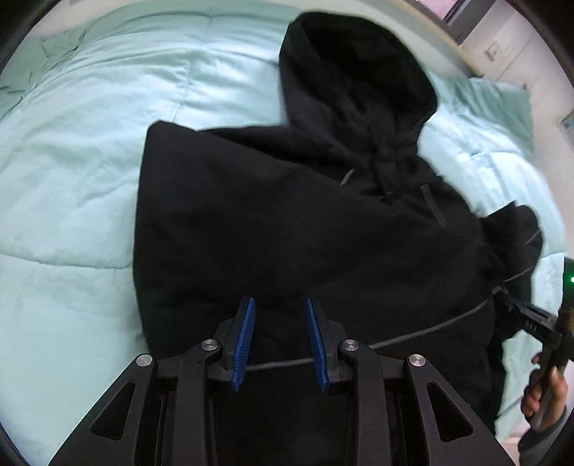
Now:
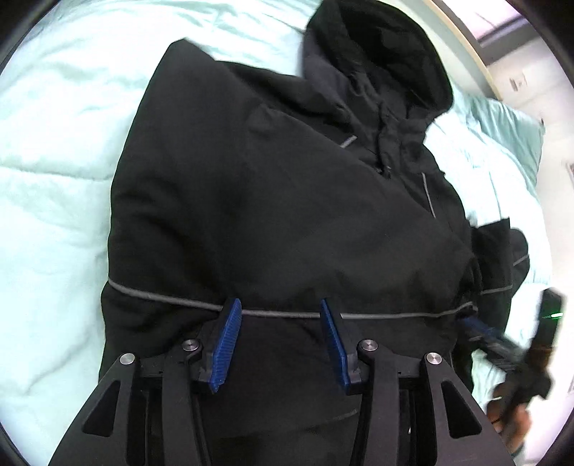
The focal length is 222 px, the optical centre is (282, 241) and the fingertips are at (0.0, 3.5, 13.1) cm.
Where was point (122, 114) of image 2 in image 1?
[125, 199]
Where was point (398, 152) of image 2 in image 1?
[395, 171]
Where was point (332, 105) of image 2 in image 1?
[323, 148]
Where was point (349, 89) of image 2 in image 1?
[336, 122]
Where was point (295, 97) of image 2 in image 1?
[285, 149]
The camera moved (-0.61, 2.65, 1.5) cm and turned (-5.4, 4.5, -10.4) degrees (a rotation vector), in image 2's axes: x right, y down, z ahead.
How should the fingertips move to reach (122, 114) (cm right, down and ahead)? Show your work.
Match in image 1: (125, 199)
Lens distortion: too large to triangulate
Depth ≈ 11.4 cm
Right of the camera ≈ -12.1 cm
Down from the camera ≈ -9.7 cm
From the fingertips = (right, down, depth) - fingertips = (-12.1, -9.7, 11.4) - (0.0, 3.5, 13.1) = (-12.1, -13.2, -1.7) cm
Would closing now pinch that exact spot? no
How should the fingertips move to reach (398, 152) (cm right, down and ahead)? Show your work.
Match in image 1: (395, 171)
Lens distortion: too large to triangulate
Depth ≈ 24.1 cm
Right of the camera ≈ 14.9 cm
Down from the camera ≈ -11.6 cm
From the fingertips = (right, down, depth) - fingertips = (14.9, -11.6, 24.1) - (0.0, 3.5, 13.1) = (14.9, -15.1, 11.0) cm
Would closing now pinch that exact spot? no
